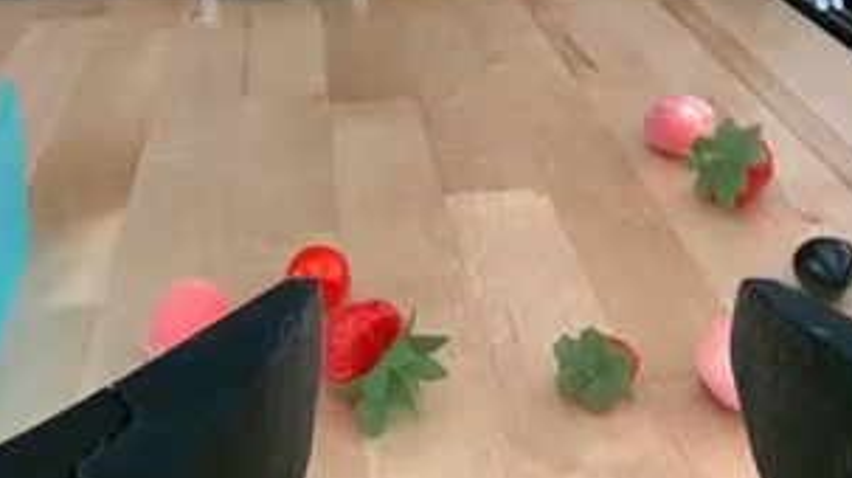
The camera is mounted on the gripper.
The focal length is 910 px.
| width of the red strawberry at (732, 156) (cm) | 3.5 |
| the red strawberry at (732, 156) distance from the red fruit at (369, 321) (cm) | 18.9 |
